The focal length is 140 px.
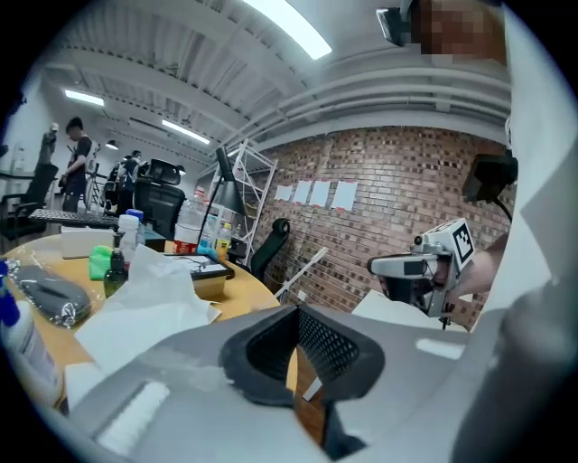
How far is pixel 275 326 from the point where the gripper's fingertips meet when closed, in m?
0.036

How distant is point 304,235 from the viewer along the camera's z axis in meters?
1.517

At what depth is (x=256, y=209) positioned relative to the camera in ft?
6.633

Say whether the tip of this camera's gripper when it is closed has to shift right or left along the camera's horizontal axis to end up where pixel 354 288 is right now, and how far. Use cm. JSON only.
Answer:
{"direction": "right", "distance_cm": 52.2}

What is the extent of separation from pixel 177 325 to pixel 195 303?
0.205 feet

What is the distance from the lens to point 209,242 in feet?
2.052

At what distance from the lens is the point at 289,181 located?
5.996 feet

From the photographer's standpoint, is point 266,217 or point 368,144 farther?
point 266,217

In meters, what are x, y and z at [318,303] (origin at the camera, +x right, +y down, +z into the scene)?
(0.251, 0.667, 1.272)

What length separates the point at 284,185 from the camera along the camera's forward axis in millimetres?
1872

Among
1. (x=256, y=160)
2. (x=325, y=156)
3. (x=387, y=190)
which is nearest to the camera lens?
(x=387, y=190)

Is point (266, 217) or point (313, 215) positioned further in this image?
point (266, 217)

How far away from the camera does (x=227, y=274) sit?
15.56 inches

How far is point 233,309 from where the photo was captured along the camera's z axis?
36.1 centimetres

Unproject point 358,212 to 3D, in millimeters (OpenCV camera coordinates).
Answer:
(600, -223, 1168)

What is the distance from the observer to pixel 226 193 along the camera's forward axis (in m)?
0.506

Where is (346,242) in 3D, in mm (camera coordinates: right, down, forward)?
(487, 58, 1205)

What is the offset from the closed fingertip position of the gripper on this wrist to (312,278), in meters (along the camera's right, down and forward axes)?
(0.187, 0.386, 1.259)

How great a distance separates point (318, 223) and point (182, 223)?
4.000 ft

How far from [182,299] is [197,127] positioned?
4.728 meters

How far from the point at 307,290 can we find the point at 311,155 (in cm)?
168.0

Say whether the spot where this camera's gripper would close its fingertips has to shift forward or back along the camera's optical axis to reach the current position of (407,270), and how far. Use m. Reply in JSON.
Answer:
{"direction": "forward", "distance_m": 0.062}

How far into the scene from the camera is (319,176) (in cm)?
151.5

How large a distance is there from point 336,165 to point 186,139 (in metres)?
4.935

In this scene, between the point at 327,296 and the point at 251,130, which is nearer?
the point at 327,296

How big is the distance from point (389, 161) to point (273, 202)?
5.059 feet

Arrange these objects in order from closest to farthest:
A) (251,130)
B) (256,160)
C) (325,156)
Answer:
1. (325,156)
2. (256,160)
3. (251,130)
